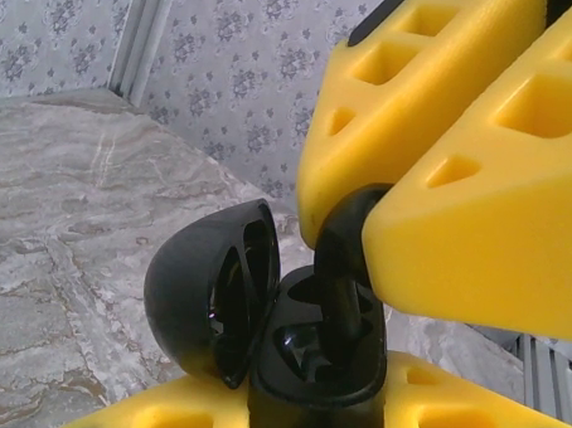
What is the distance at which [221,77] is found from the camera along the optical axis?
78.0 cm

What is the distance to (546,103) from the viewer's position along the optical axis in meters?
0.059

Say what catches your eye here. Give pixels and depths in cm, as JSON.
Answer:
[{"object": "counter", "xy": [14, 223], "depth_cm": 45.5}, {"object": "black charging case", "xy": [309, 368], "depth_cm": 7.4}]

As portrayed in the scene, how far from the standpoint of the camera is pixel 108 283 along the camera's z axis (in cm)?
44.5

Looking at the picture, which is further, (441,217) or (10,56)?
(10,56)

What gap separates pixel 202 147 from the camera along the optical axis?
83.5 cm

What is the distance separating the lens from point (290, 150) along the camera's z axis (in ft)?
2.551

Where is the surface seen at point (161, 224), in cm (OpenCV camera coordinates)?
(-13.6, 1.1, 54.8)

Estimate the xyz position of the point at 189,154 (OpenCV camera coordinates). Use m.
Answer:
(-0.138, -0.086, 0.712)

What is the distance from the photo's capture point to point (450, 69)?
0.244 feet

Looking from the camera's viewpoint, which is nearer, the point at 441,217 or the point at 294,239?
the point at 441,217

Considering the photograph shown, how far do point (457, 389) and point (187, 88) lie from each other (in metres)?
0.791

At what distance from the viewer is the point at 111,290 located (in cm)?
44.0

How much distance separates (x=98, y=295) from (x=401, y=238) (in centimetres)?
41.7

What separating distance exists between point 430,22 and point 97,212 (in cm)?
48.9

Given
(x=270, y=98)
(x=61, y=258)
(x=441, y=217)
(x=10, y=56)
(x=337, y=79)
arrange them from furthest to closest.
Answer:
(x=270, y=98)
(x=10, y=56)
(x=61, y=258)
(x=337, y=79)
(x=441, y=217)

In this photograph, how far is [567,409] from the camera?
0.596 meters

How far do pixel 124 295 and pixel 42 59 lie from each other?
39.7cm
